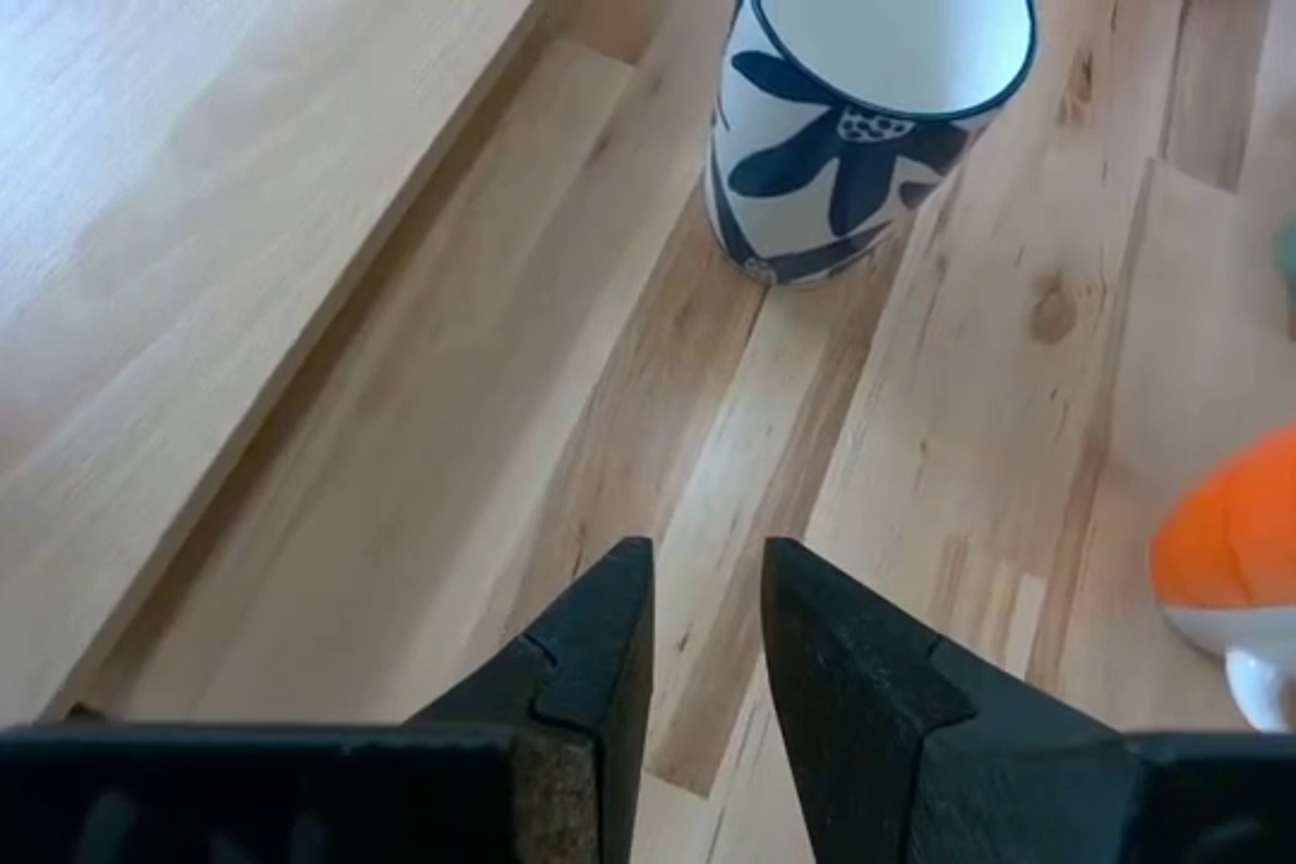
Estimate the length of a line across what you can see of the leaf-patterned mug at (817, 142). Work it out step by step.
Physical size ≈ 8.1 cm
Edges: (711, 142), (970, 142)
Size in the image = 970 - 711 = 259 px
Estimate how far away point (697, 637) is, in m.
0.253
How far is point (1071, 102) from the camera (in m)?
0.352
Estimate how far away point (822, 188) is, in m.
0.233
